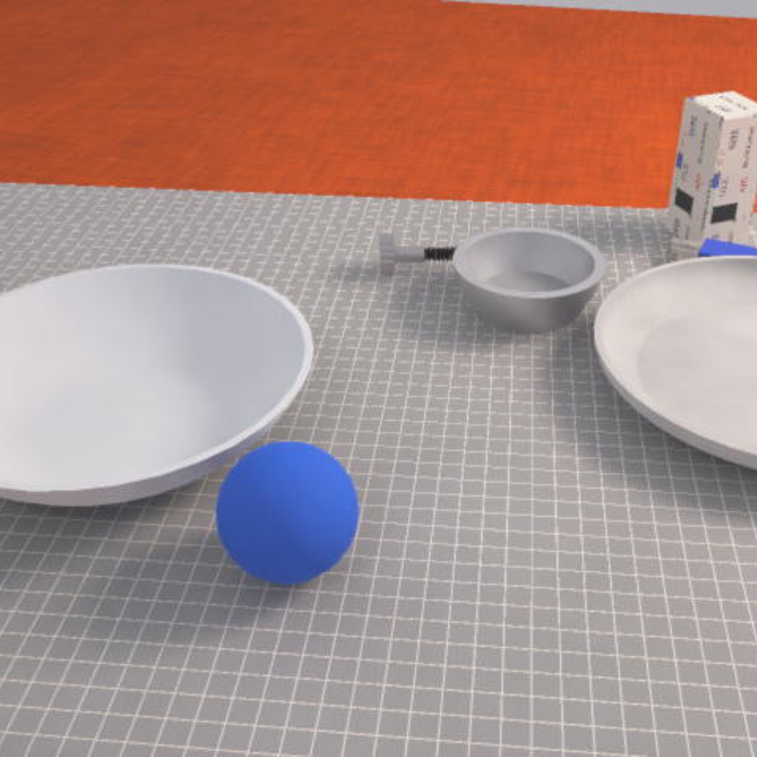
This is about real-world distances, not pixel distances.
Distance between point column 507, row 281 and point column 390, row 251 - 0.056 meters
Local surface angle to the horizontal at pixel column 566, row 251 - 72 degrees
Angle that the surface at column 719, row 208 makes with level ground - 90 degrees
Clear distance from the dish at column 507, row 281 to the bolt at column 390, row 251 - 0.009 meters
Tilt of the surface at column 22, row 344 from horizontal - 44 degrees
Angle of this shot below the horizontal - 34 degrees
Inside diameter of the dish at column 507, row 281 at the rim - 0.057 meters
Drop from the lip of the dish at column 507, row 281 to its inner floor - 0.017 meters
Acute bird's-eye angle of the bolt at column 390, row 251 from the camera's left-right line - 1 degree
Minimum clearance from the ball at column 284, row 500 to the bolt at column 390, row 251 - 0.164 meters
